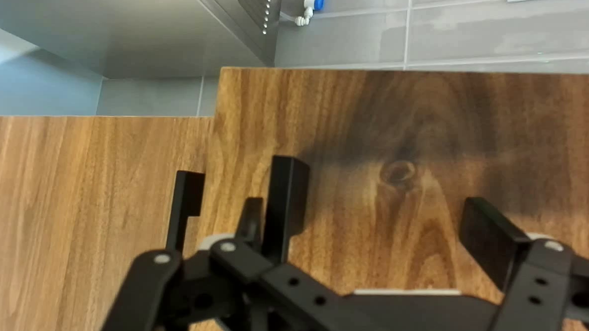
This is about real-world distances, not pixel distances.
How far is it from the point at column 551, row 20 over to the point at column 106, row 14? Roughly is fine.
About 65 centimetres
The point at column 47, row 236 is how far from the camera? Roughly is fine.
About 38 centimetres
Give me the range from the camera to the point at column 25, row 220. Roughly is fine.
About 39 centimetres
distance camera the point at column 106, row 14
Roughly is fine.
About 51 centimetres
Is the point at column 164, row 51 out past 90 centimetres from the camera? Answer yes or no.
No
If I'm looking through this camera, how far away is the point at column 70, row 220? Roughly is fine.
About 37 centimetres
